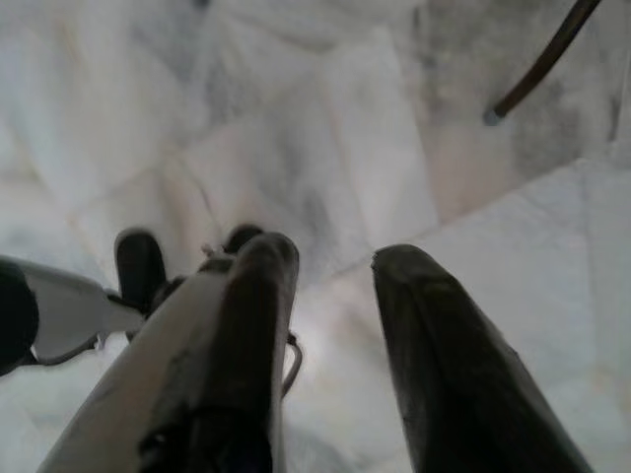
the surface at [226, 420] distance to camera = 0.065 meters
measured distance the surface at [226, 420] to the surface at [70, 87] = 0.698 meters
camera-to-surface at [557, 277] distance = 0.663 meters
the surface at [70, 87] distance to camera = 0.609 meters
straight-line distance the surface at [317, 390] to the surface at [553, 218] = 0.492 meters
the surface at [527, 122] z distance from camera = 0.629 meters
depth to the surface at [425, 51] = 0.614 meters
